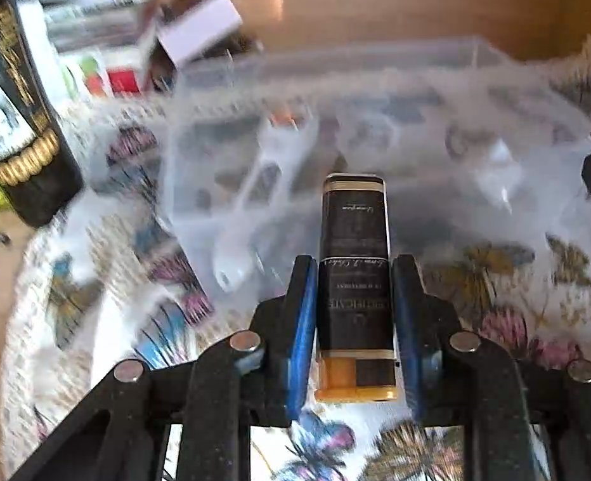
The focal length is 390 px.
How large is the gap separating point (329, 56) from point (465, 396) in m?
0.263

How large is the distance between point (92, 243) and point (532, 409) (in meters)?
0.257

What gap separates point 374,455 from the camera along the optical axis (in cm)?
15.4

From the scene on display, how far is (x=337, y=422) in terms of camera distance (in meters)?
0.166

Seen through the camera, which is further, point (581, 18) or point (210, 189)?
point (581, 18)

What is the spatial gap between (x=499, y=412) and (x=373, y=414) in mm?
121

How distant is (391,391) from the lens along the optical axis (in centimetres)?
9.9

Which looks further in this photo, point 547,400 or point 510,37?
point 510,37

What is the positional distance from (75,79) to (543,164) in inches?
13.16

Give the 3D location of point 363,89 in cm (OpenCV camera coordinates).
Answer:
(6.3, -14.3, 34.7)

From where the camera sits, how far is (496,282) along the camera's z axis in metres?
0.203

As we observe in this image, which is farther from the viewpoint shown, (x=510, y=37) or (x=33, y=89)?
(x=510, y=37)

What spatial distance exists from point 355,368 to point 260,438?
0.089 meters

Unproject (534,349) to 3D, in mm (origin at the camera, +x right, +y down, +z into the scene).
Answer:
(123, 65, 175)

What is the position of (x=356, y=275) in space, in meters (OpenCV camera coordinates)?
(0.018, 0.011, 0.116)

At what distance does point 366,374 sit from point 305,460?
0.084 metres

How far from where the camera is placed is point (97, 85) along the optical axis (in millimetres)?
266

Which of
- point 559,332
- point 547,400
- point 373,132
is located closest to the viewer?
point 547,400

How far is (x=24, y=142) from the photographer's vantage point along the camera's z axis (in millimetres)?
214

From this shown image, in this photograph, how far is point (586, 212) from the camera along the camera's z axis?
23.0 cm

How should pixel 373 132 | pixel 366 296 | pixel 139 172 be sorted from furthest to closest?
pixel 373 132
pixel 139 172
pixel 366 296

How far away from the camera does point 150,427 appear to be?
0.070 m

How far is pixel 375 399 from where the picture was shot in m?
0.100
